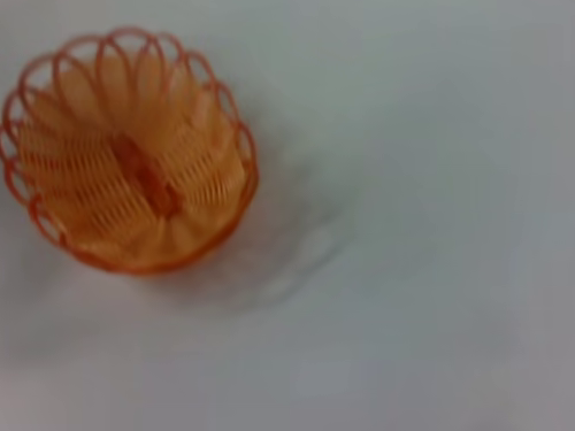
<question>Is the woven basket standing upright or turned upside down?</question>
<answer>The basket is upright, with its open top facing the camera.</answer>
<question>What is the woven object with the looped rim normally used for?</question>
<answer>Holding or serving small items</answer>
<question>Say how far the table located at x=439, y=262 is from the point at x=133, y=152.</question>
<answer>Measured point to point, the table located at x=439, y=262 and the point at x=133, y=152 are 19.2 cm apart.</answer>
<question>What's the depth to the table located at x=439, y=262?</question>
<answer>From where the picture was taken, the table located at x=439, y=262 is about 35.3 cm away.</answer>
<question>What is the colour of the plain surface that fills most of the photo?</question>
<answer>Pale grey</answer>
